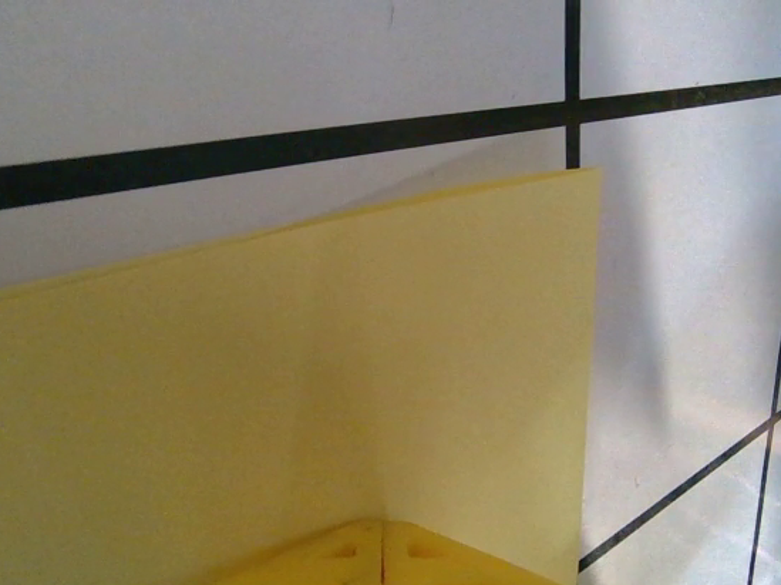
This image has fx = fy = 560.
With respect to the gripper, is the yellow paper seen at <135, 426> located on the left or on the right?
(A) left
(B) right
A
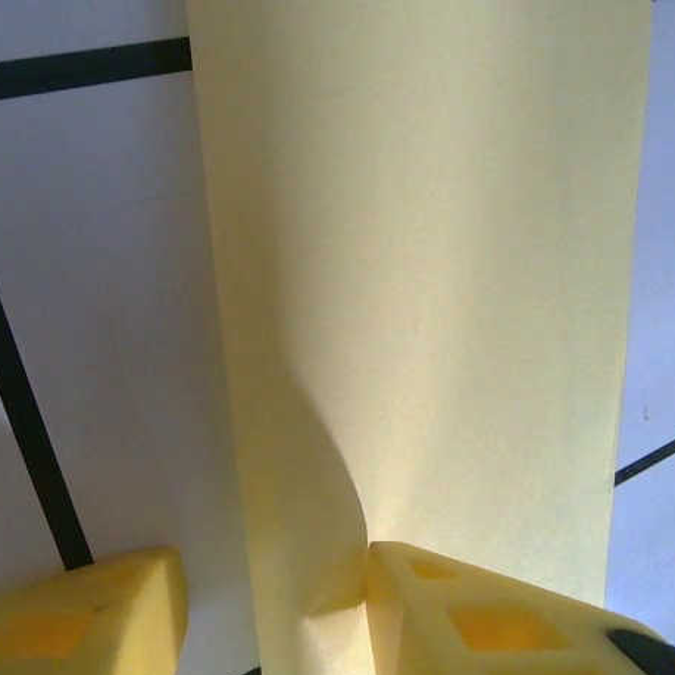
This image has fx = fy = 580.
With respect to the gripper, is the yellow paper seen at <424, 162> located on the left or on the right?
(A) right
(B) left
A
